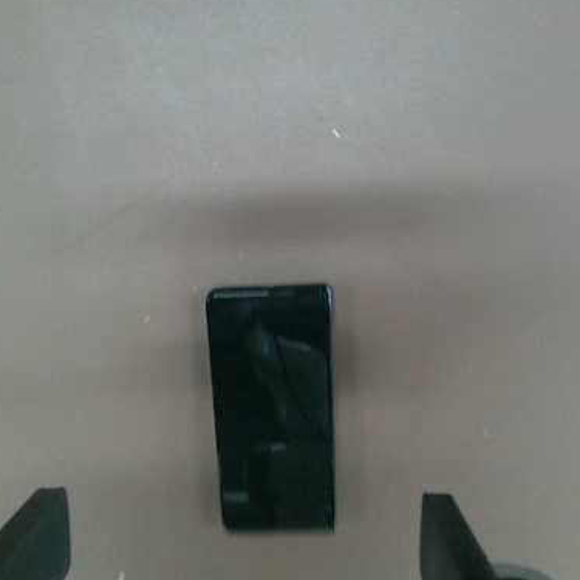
the phone est. width:
6.9 cm
lens-to-phone distance:
33.9 cm
